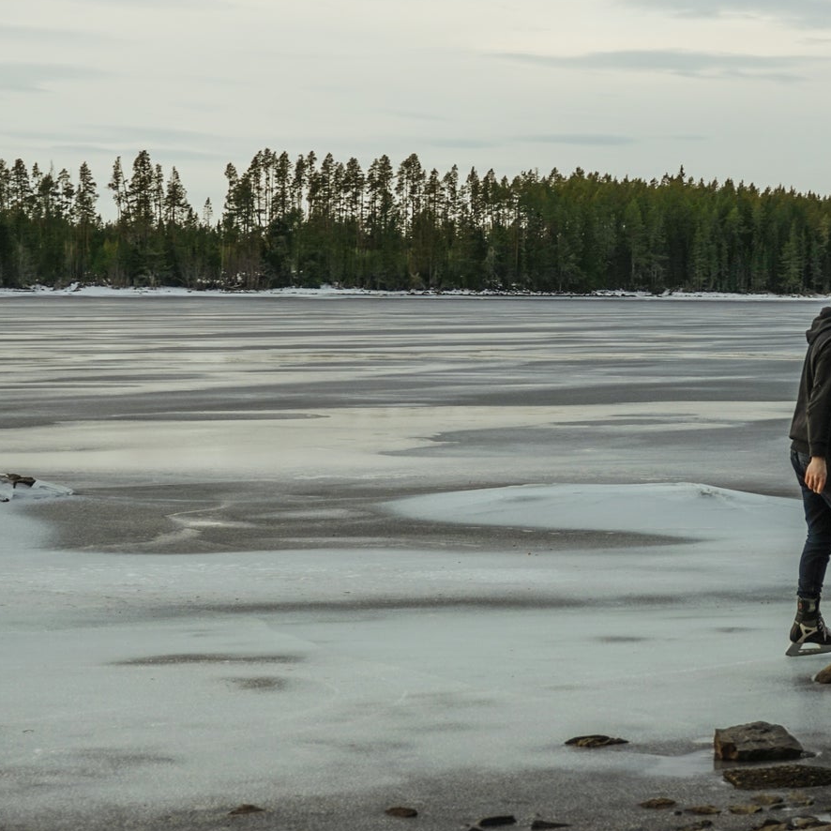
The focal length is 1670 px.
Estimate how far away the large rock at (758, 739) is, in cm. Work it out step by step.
Endpoints: (714, 752), (803, 747)
Physical size ≈ 33.7 cm
Size in pixels = √((803 − 714)² + (752 − 747)²) = 89 px
Depth = focal length × physical size / size in pixels = 1670 × 33.7 / 89 = 632.3 cm
